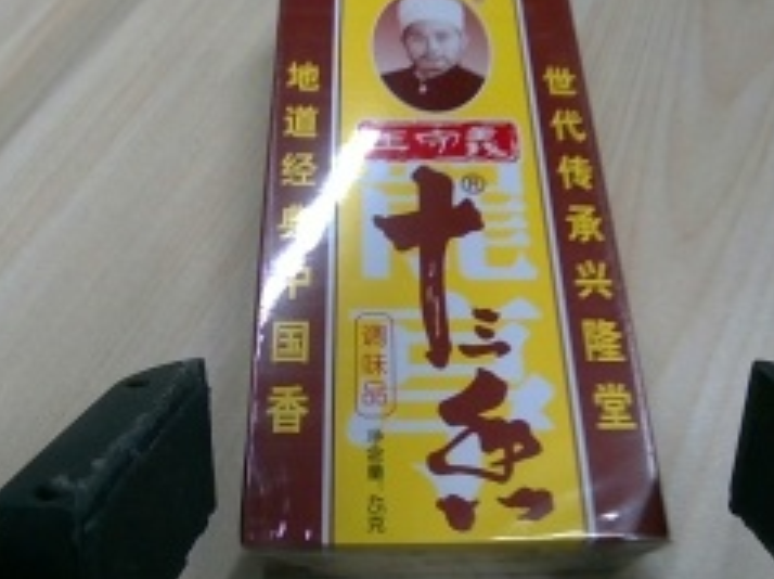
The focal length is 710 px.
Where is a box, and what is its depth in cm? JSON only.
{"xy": [450, 447], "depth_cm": 9.6}
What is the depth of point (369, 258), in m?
0.108
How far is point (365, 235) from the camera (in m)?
0.109
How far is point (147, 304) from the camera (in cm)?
13.3
